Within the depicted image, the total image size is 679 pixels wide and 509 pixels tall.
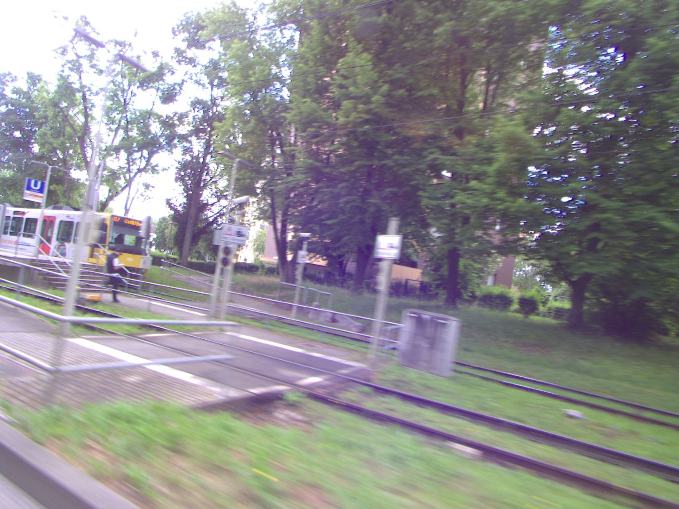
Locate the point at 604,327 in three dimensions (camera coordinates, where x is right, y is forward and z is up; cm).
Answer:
(1232, 1986, -327)

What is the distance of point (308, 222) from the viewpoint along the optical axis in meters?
20.7

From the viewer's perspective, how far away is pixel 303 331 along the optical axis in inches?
569

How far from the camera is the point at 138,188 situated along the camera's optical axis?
35.0 metres

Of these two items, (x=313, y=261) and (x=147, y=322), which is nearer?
(x=147, y=322)

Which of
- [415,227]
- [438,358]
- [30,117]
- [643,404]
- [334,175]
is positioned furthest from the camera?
[30,117]

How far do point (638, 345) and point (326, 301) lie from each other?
43.5 feet

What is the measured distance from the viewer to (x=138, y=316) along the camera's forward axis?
39.2 ft

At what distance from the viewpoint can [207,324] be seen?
12.2 m

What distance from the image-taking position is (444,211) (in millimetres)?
17130

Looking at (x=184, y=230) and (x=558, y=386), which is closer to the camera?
(x=558, y=386)

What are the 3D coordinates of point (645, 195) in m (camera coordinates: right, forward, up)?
(9.57, 13.55, 1.78)

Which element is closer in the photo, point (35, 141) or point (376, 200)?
point (376, 200)

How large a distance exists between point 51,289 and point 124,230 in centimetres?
632

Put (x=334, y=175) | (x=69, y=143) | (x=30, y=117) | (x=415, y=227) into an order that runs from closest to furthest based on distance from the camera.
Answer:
(x=334, y=175) < (x=415, y=227) < (x=69, y=143) < (x=30, y=117)

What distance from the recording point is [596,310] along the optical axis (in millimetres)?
21647

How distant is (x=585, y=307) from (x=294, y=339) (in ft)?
44.6

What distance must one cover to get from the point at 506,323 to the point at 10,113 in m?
42.7

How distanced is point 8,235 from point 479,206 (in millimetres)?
26874

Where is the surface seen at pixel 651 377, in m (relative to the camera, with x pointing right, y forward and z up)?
(8.99, 12.34, -3.43)

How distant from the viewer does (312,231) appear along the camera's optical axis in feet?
69.1

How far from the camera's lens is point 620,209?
13.7 m

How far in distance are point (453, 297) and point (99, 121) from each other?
17948 millimetres
